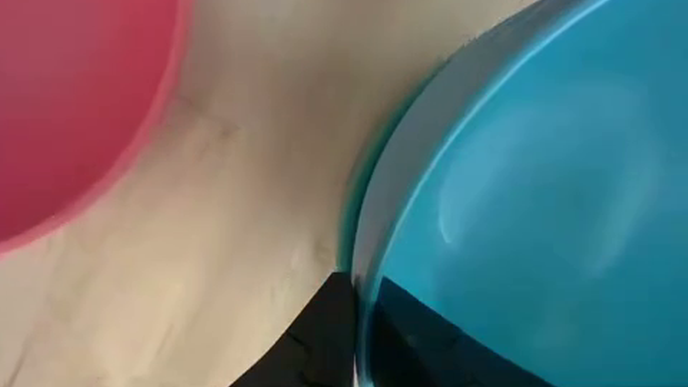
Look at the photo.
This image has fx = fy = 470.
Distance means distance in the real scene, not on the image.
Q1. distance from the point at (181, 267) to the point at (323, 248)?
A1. I get 6.3 centimetres.

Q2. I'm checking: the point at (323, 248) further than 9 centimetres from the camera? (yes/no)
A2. Yes.

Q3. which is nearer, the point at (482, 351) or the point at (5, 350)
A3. The point at (482, 351) is closest.

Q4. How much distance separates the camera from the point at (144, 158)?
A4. Roughly 18.6 centimetres.

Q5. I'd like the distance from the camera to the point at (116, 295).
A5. Looks like 19.4 centimetres.

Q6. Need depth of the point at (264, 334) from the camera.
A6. The point at (264, 334) sits about 21.4 centimetres away.

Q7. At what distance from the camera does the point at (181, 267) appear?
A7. Close to 19.8 centimetres.

